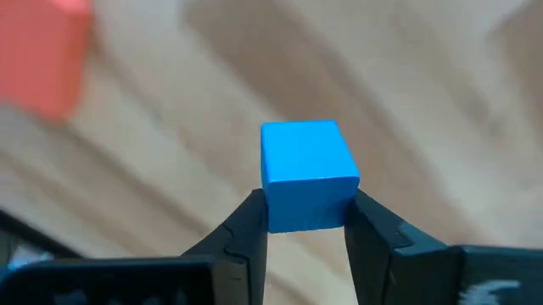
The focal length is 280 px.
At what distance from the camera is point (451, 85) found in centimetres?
13.7

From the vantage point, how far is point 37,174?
173mm

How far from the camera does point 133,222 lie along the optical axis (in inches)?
7.46

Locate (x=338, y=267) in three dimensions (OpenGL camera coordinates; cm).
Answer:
(4.6, -8.4, -20.3)

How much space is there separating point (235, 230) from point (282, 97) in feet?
0.290

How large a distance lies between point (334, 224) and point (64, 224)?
19.7 centimetres

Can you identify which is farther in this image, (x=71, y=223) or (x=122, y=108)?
(x=71, y=223)

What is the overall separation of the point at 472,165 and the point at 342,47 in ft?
0.342

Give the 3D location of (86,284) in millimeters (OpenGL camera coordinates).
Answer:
(-25, -17, -36)

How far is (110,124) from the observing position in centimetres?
15.5

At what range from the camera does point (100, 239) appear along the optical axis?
0.652 feet

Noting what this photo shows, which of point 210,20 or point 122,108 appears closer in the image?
point 210,20

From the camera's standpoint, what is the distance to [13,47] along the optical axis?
0.120 metres

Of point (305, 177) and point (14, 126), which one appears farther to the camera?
point (14, 126)

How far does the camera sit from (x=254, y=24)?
12.7cm

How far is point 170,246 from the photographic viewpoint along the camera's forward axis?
200 mm

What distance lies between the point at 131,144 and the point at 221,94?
0.211 ft

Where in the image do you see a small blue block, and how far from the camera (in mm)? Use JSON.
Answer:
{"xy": [305, 173], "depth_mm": 84}
